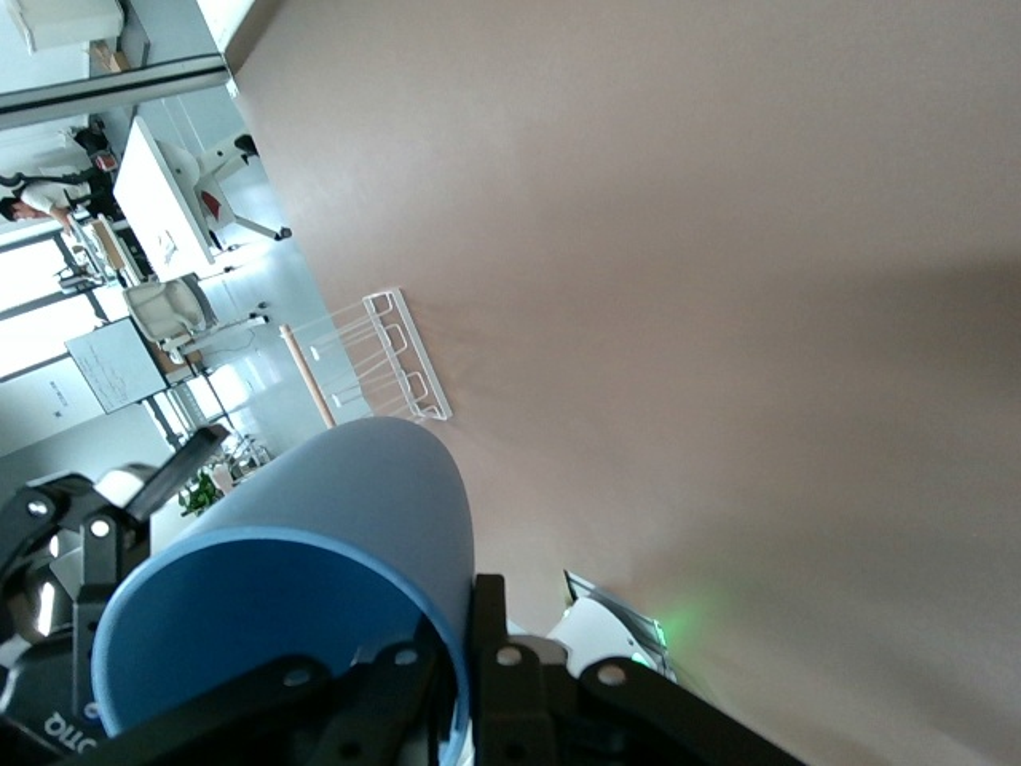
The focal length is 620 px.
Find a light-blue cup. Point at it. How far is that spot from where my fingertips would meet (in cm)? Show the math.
Where the fingertips would meet: at (473, 610), depth ≈ 16.4 cm
Light-blue cup: at (310, 575), depth ≈ 19.2 cm
Ahead = object depth - fingertip depth = 19.2 - 16.4 = 2.8 cm
Right of the fingertips ≈ -5.3 cm
Down from the fingertips ≈ -0.1 cm
Straight-line distance = √(ahead² + right² + down²) = √(2.8² + (-5.3)² + (-0.1)²) = 6.0 cm
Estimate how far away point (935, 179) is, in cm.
34.5
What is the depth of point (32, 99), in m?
0.937
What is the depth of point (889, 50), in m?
0.334
